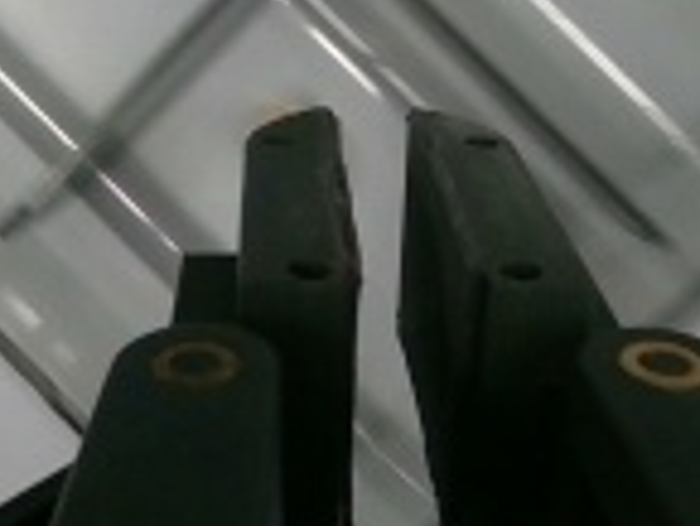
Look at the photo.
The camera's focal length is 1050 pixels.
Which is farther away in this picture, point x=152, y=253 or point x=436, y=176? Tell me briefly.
Point x=152, y=253 is more distant.
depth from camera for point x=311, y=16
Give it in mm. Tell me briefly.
Its depth is about 149 mm.
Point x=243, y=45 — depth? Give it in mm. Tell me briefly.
About 151 mm.
